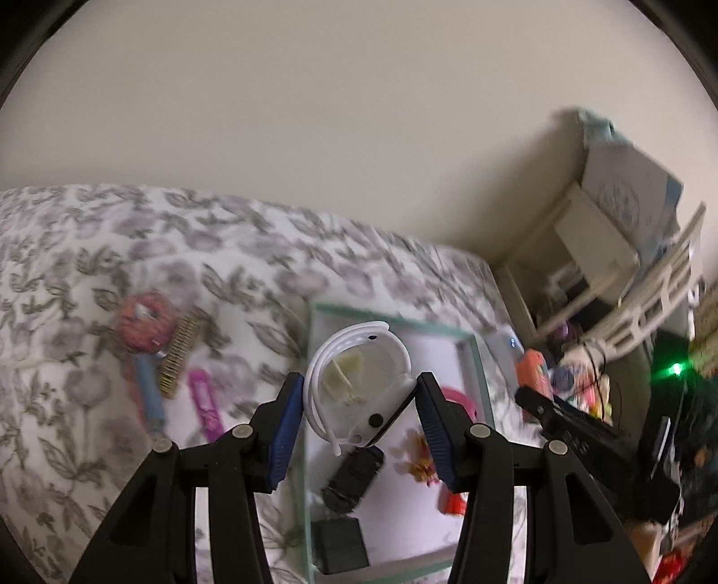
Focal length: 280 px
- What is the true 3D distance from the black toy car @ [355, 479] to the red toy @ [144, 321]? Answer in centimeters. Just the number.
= 24.8
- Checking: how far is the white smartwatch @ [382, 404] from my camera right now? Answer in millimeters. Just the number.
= 104
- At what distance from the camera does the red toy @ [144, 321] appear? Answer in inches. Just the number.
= 8.4
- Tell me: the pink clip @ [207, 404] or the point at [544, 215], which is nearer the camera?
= pink clip @ [207, 404]
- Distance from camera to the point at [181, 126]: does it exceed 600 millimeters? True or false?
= False
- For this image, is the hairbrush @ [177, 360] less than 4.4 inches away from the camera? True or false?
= False
